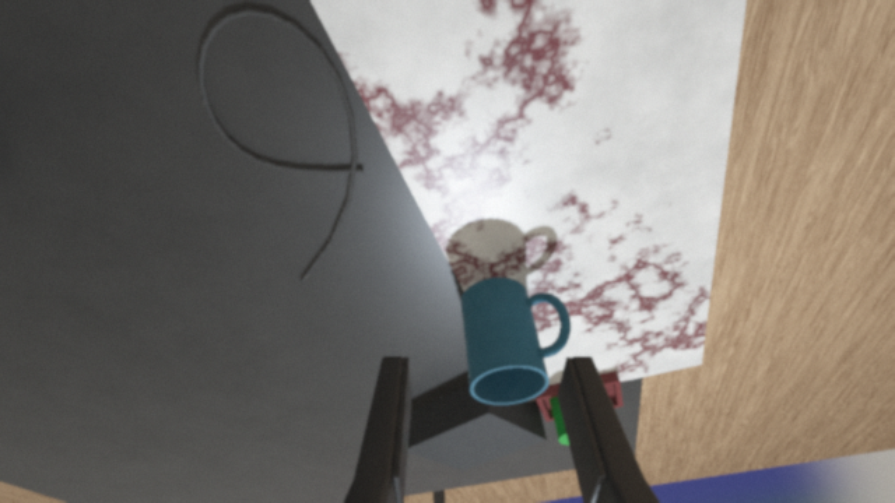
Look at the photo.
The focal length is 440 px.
### Relative to the gripper, how far over to the left or right is the mug at column 508, row 340, in cm? Use a full sentence.
Taken left-right from the claw, the mug at column 508, row 340 is located 4.6 cm to the right.

### Distance between end-effector fingertips and point column 172, row 123, in cm? Use a full sentence.
The Euclidean distance from the gripper fingertips to point column 172, row 123 is 31.3 cm.

### fingertips to point column 625, row 44 under 20 cm?
no

### Point column 23, row 105, left of the hand or right of it? Use a full sentence.
Relative to the gripper, point column 23, row 105 is on the left.

### What's the depth of the mug at column 508, row 340 in this frame, in cm? Use a full sentence.
From the lens, the mug at column 508, row 340 is about 39.8 cm away.

### How far must the end effector move forward until its tips are level with point column 23, row 105, in cm? Use a full sentence.
The forward offset of point column 23, row 105 from the gripper's fingertips along the tool axis is 23.0 cm.

